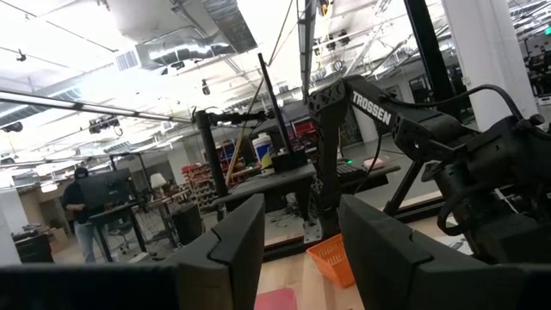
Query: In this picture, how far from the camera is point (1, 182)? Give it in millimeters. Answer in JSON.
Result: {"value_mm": 3927}
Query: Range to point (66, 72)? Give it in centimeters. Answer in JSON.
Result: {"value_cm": 329.8}
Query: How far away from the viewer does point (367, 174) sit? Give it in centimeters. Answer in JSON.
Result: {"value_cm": 103.0}
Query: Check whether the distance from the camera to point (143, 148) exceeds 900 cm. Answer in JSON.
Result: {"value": false}
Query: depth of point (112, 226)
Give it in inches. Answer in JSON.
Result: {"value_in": 140.9}
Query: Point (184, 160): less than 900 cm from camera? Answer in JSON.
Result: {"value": true}
